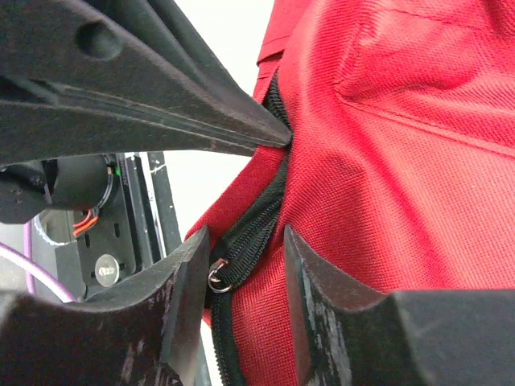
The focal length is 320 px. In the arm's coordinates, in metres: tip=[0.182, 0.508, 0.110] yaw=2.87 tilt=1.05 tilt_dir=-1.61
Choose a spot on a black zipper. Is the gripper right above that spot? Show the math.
Black zipper: at (238, 249)
Going straight down, the gripper lands at: (246, 236)
Error right in the image ≈ 0.004 m
Error up in the image ≈ -0.005 m
Image right, in the arm's axes = (cos(yaw), sin(yaw)) = (cos(2.87), sin(2.87)) = (-0.963, 0.268)
Image up, in the arm's axes = (-sin(yaw), cos(yaw)) = (-0.268, -0.963)
Move = error right * image right + error up * image up = 0.004 * (-0.963, 0.268) + (-0.005) * (-0.268, -0.963) = (-0.003, 0.006) m
Goal = tip + move = (0.182, 0.508) + (-0.003, 0.006) = (0.179, 0.514) m
Distance to move = sqrt((-0.003)^2 + 0.006^2) = 0.007 m
Lined up (within 0.02 m)? 0.007 < 0.02, so yes
